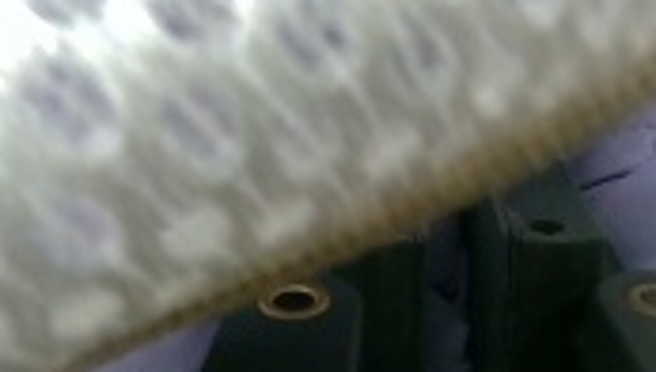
Q1. Please compute the straight-line distance between the spot at pixel (623, 354) and the spot at pixel (585, 252). (Unit: m) Number only.
A1. 0.013

Q2. Of the spot at pixel (646, 134) and the spot at pixel (350, 354), which lies nearer to the camera?
A2. spot at pixel (350, 354)

Q3. Would you say the spot at pixel (619, 176) or the spot at pixel (623, 354) is farther from the camera?
A3. spot at pixel (619, 176)

Q4. how far apart the spot at pixel (619, 176) and the spot at pixel (627, 290)
(Unit: m) Number only.
A4. 0.038

Q5. Depth to the spot at pixel (597, 316), please. (Unit: m) Number only.
A5. 0.071

